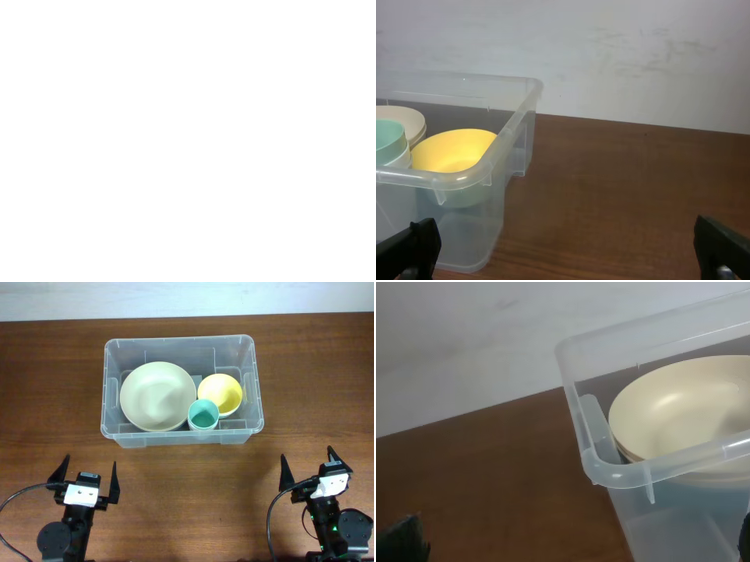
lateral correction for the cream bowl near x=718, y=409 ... Right.
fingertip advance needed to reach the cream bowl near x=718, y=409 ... 10.9 inches.
